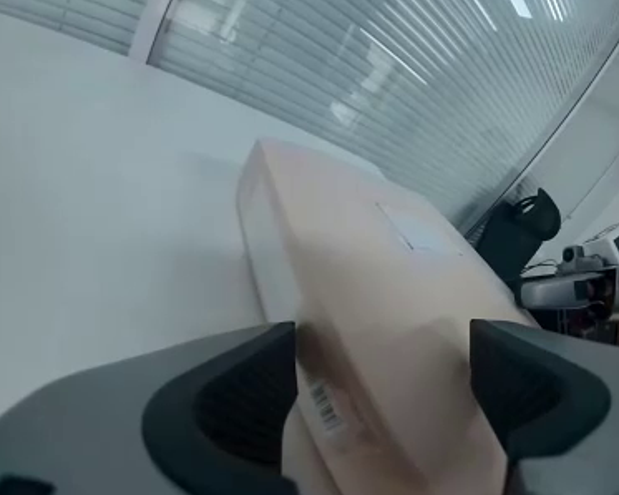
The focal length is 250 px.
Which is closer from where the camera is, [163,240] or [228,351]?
[228,351]

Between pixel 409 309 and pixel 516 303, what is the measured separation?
166 mm

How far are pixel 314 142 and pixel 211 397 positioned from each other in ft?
1.506

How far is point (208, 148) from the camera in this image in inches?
10.61

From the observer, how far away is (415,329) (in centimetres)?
9.8

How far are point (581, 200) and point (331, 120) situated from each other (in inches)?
73.12

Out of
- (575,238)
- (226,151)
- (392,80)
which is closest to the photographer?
(226,151)

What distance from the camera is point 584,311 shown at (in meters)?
0.162

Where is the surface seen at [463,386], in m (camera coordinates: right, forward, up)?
(0.059, 0.086, -0.060)

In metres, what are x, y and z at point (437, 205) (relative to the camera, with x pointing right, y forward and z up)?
(0.414, 0.739, 0.133)

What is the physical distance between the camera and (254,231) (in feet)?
0.463

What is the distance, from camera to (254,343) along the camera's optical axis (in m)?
0.075

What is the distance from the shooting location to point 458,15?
1.026 feet

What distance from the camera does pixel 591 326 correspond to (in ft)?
0.505

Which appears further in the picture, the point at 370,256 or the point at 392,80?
the point at 392,80

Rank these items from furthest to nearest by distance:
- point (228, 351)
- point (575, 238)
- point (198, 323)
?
point (575, 238), point (198, 323), point (228, 351)

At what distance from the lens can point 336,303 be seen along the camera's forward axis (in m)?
0.095

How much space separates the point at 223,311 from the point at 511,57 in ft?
2.543

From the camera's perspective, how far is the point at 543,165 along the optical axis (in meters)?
0.681

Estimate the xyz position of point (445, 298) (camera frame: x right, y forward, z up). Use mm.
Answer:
(66, 113, -28)

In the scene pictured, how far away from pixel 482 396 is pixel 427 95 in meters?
0.587

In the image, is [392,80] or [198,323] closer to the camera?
[198,323]

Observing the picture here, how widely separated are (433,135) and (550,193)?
0.935 meters
